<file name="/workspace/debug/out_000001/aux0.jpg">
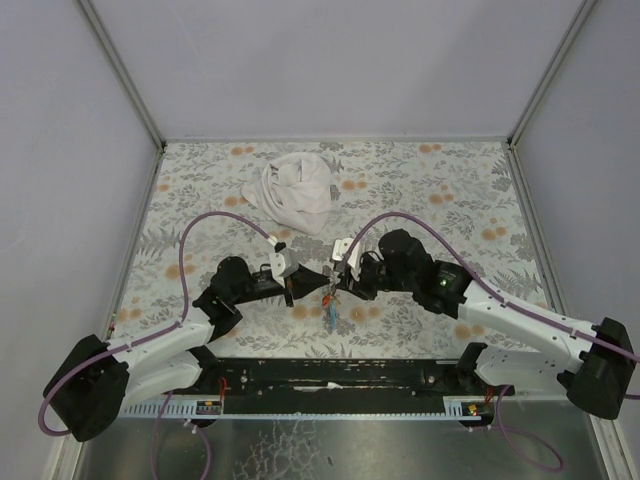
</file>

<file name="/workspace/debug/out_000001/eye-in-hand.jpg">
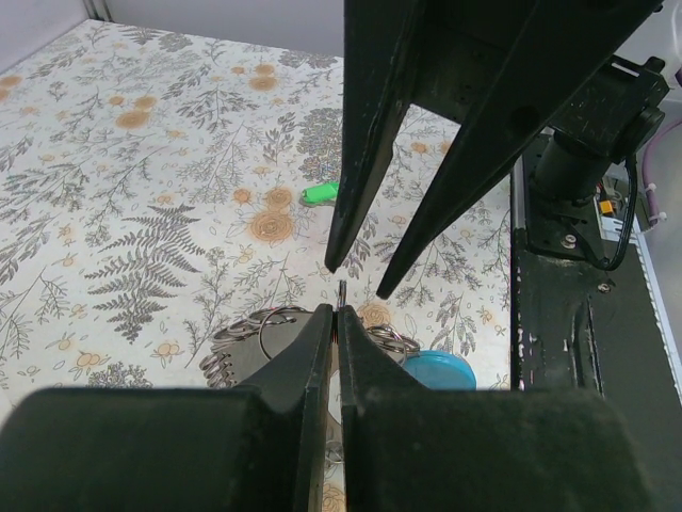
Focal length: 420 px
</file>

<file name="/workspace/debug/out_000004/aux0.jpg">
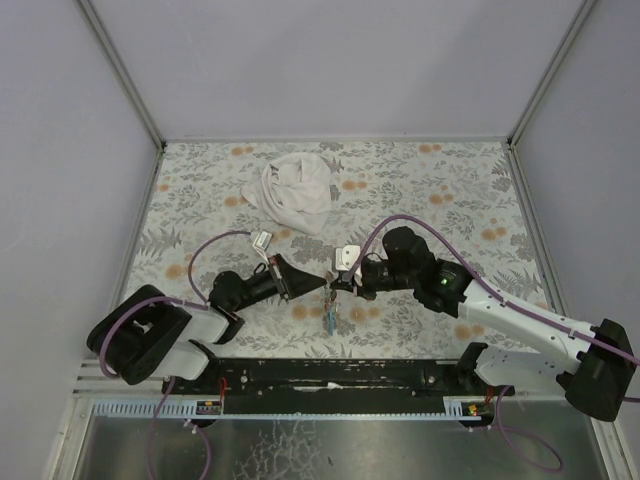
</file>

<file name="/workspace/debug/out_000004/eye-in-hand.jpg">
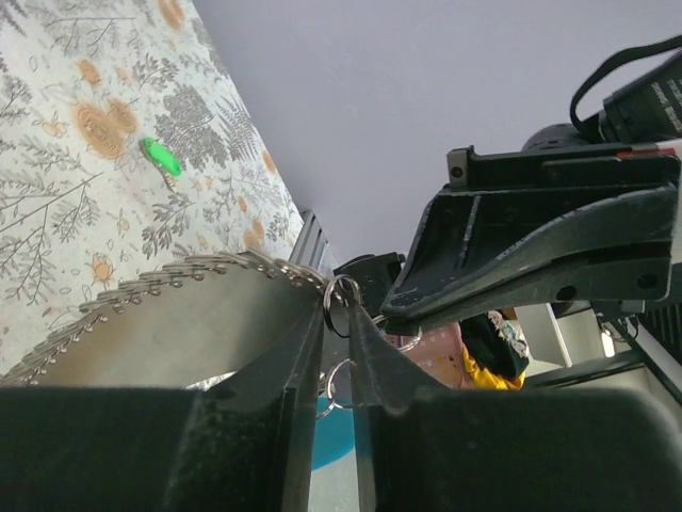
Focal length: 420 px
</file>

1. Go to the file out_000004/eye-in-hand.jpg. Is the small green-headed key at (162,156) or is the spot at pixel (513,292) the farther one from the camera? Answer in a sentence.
Of the small green-headed key at (162,156) and the spot at pixel (513,292), the more remote from the camera is the small green-headed key at (162,156).
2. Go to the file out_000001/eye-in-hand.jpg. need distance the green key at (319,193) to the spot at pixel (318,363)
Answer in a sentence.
Taking depth into account, the green key at (319,193) and the spot at pixel (318,363) are 35.8 cm apart.
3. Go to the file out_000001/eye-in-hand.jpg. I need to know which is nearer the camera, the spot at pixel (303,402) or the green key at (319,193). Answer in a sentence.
Out of the spot at pixel (303,402) and the green key at (319,193), closest to the camera is the spot at pixel (303,402).
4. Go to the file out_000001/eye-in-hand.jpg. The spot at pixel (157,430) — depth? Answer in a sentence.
By my estimate, the spot at pixel (157,430) is 3.2 cm from the camera.
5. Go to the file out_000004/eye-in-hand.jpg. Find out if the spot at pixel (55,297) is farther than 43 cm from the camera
No
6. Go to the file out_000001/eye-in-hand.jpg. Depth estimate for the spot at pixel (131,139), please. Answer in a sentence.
The camera is separated from the spot at pixel (131,139) by 49.1 cm.
